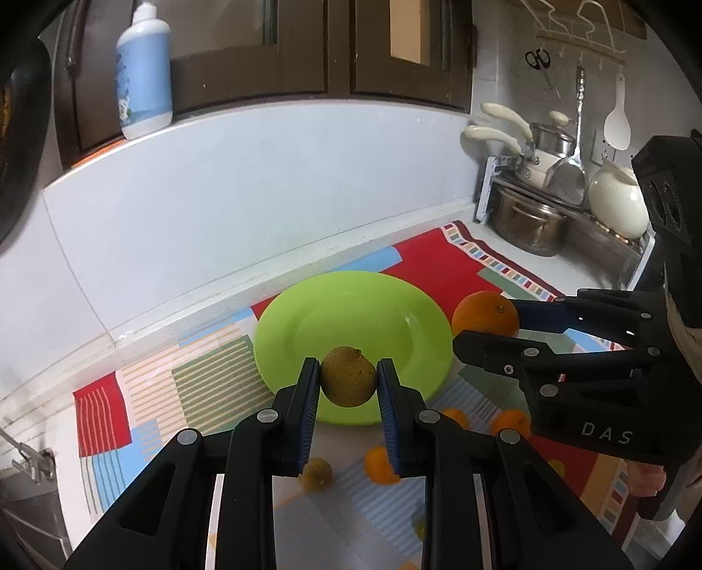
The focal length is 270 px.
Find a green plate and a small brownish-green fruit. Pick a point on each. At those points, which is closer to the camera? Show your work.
Green plate: pixel (376, 313), depth ≈ 33.1 cm
Small brownish-green fruit: pixel (347, 376), depth ≈ 10.6 cm
Comparison: 10.6 < 33.1
Closer: small brownish-green fruit
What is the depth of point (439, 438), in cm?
6.7
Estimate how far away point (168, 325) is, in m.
0.27
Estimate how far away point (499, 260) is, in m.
0.45
